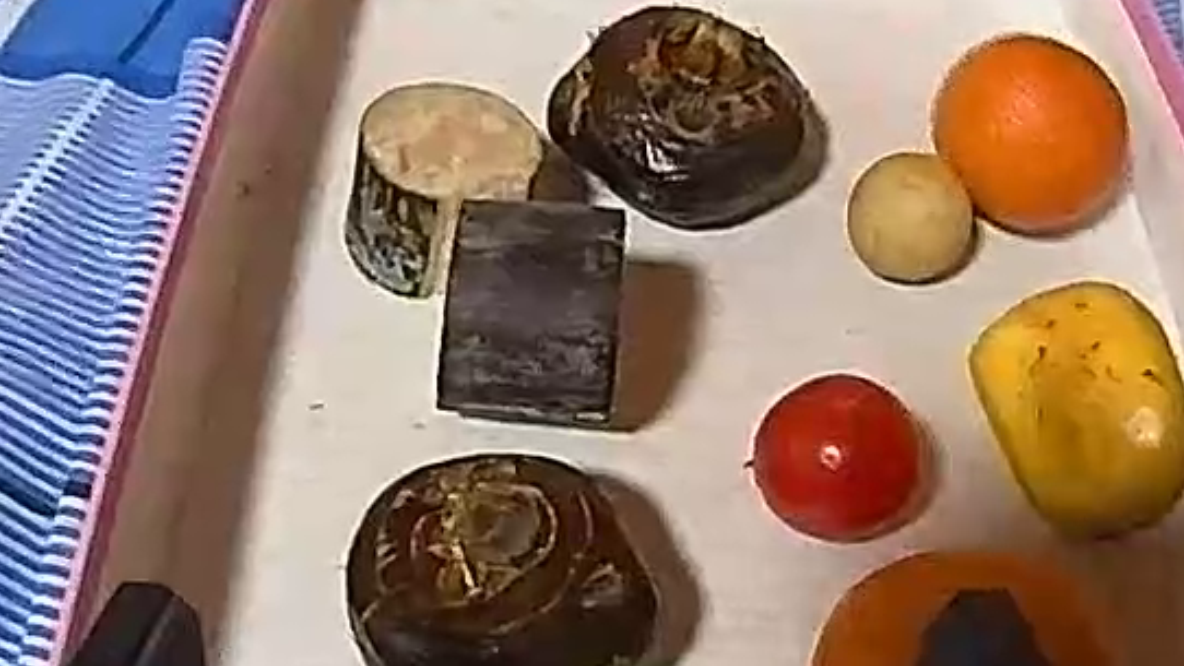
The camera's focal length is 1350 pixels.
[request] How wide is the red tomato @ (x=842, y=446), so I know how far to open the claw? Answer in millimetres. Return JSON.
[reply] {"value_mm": 27}
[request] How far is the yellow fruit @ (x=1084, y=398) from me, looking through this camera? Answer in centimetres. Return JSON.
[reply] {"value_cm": 21}
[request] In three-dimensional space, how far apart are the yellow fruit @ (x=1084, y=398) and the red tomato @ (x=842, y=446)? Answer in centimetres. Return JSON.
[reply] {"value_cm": 5}
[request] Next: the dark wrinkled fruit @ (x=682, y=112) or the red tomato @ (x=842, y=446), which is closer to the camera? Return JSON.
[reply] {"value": "red tomato"}
